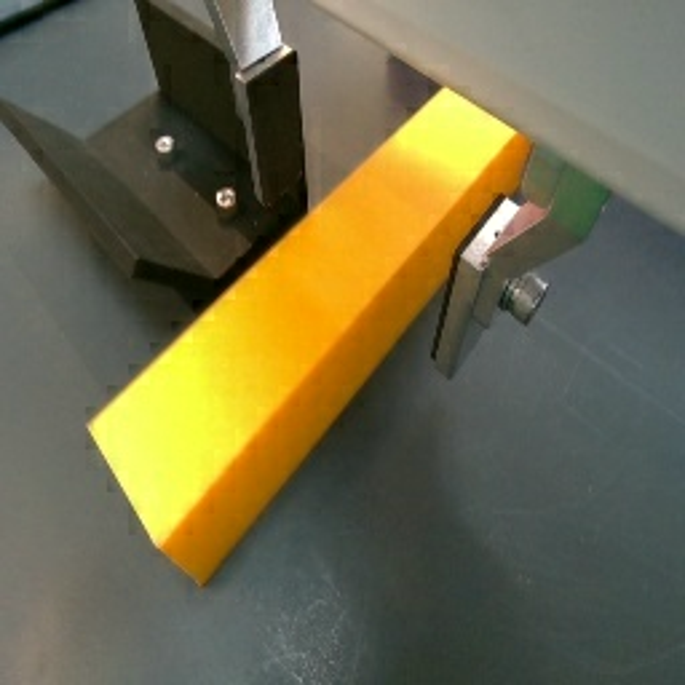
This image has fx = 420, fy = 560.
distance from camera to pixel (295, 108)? 150 mm
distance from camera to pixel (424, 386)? 162 mm
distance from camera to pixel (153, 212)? 201 mm
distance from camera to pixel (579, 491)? 142 mm
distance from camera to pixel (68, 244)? 203 mm
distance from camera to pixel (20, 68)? 278 mm
